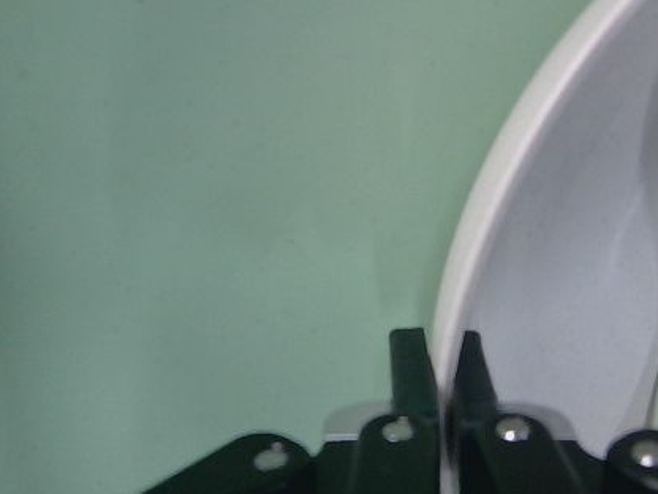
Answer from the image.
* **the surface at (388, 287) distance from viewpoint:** 0.172 metres
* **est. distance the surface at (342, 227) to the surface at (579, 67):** 0.060 metres
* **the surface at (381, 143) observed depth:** 0.158 metres
